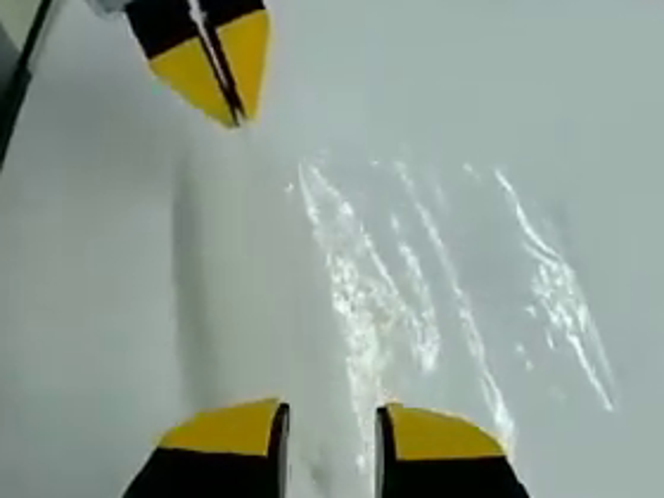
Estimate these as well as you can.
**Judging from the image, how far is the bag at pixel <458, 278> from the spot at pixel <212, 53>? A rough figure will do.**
Approximately 16 cm.

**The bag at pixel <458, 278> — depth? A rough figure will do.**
Approximately 26 cm.

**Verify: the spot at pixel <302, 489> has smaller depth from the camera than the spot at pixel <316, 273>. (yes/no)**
Yes.

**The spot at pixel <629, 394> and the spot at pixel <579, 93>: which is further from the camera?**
The spot at pixel <579, 93>.

